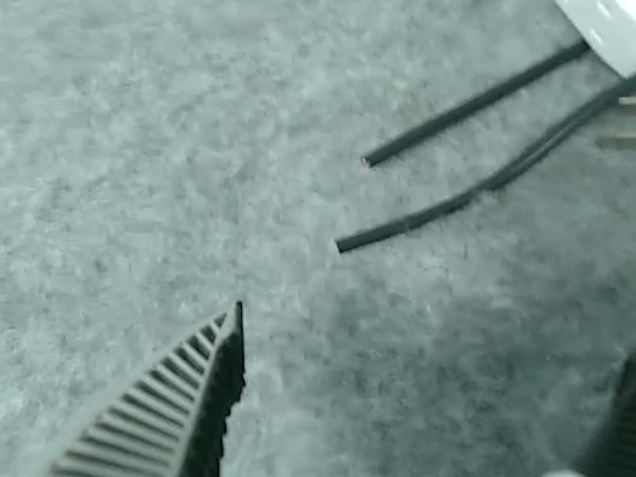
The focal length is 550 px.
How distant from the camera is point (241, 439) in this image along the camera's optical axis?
16.7cm

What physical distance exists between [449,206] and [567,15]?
0.085 m

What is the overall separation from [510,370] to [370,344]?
40 millimetres

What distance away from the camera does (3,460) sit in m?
0.181

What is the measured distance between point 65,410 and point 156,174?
0.091m

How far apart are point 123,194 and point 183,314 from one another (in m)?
0.059

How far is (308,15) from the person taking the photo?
0.233 m

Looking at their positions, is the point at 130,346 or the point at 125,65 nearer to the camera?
the point at 130,346

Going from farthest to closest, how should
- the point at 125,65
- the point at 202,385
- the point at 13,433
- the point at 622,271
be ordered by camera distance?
the point at 125,65 > the point at 13,433 > the point at 622,271 > the point at 202,385

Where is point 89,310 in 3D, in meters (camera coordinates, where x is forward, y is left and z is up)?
(0.196, 0.082, -0.026)

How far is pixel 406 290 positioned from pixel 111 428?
0.108 meters

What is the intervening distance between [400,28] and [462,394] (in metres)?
0.141

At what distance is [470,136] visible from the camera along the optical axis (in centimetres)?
19.2

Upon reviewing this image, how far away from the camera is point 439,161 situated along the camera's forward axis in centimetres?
19.0

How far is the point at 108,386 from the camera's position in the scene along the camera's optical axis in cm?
18.3

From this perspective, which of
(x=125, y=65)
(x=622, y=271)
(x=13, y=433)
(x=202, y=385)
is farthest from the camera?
(x=125, y=65)

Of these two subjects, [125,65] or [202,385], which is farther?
[125,65]

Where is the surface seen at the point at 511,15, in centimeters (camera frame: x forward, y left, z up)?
(21.0, -7.3, 8.5)

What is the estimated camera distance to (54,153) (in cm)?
23.1

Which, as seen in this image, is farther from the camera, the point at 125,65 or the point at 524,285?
the point at 125,65

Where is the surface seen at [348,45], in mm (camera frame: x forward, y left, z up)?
(221, -12, 78)

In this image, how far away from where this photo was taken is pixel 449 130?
194mm

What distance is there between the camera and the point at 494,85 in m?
0.197
